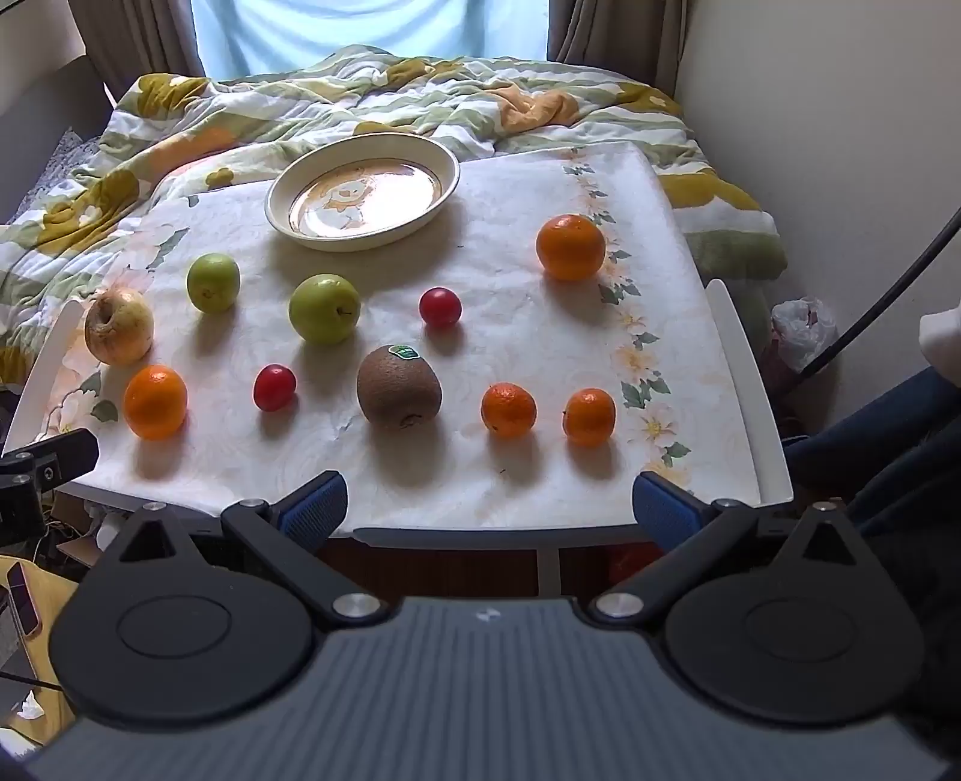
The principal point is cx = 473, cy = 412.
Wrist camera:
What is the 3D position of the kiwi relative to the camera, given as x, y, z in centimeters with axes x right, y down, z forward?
(-5.2, 1.2, 26.3)
